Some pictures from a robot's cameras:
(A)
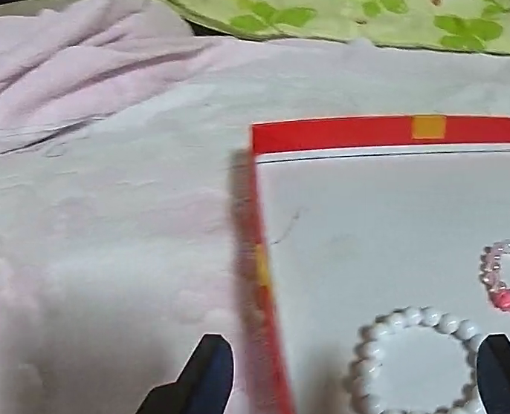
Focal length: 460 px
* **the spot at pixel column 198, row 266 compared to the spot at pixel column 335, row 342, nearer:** the spot at pixel column 335, row 342
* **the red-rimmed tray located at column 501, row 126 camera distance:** 0.304 m
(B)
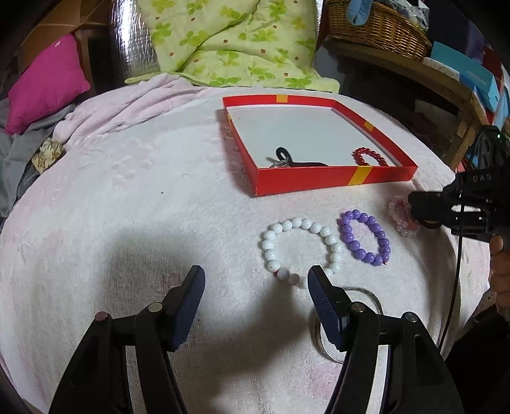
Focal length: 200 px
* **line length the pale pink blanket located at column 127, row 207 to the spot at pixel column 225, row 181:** 0.114 m
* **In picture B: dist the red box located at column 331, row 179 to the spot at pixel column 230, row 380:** 0.203 m
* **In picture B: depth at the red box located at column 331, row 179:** 0.194 m
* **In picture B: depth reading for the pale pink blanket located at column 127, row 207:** 0.181 m
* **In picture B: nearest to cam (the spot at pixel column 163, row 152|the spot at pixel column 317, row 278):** the spot at pixel column 317, row 278
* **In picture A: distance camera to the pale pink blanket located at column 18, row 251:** 0.257 m
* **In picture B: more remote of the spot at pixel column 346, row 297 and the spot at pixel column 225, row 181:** the spot at pixel column 225, row 181
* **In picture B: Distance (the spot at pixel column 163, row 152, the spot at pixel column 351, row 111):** 0.374 m
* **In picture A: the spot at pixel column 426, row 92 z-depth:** 0.400 m
